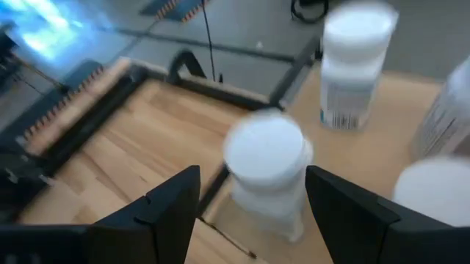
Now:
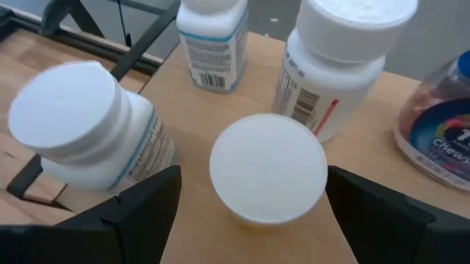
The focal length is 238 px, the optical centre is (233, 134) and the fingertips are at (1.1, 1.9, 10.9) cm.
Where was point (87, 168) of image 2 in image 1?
[273, 200]
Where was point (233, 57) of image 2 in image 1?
[371, 100]
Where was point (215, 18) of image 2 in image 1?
[361, 67]
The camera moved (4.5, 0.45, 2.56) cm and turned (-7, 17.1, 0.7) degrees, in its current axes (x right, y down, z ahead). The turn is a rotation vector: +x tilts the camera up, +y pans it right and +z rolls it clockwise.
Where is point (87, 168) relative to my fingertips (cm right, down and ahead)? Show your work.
Match in image 1: (273, 200)
Lens distortion: small
Without the rotation = (273, 200) rotated by (7, -17.1, -0.7) degrees = (202, 169)
Shift in x = 202 - 87 = 115 px
Pixels from centre = 202 - 233 = -31 px
Depth = (focal length * move right - pixels from centre * move ahead) / shift = (238 * 4.5 - (-31) * 2.56) / 115 = (1071 - (-79.36)) / 115 = 1150.36 / 115 = 10.0 cm
Right of the camera = (x - centre x) * depth / focal length = (87 - 233) * 10.0 / 238 = -6.1 cm
Down from the camera = (y - centre y) * depth / focal length = (168 - 134) * 10.0 / 238 = 1.4 cm
From the fingertips = (right, down, depth) - fingertips = (-6.1, 1.4, 10.0) - (1.1, 1.9, 10.9) = (-7.2, -0.5, -0.9) cm
Would the fingertips close on that exact spot? no
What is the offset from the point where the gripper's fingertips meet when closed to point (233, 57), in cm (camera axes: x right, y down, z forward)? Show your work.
Match in image 1: (371, 100)
Lens distortion: small
Without the rotation = (371, 100) rotated by (7, -17.1, -0.7) degrees = (289, 74)
Shift in x = 289 - 233 = 56 px
Pixels from centre = 289 - 233 = 56 px
Depth = (focal length * move right - pixels from centre * move ahead) / shift = (238 * 4.5 - 56 * 2.56) / 56 = (1071 - 143.36) / 56 = 927.64 / 56 = 16.6 cm
Right of the camera = (x - centre x) * depth / focal length = (233 - 233) * 16.6 / 238 = 0.0 cm
Down from the camera = (y - centre y) * depth / focal length = (57 - 134) * 16.6 / 238 = -5.4 cm
From the fingertips = (right, down, depth) - fingertips = (0.0, -5.4, 16.6) - (1.1, 1.9, 10.9) = (-1.1, -7.3, 5.7) cm
Would the fingertips close on that exact spot? no
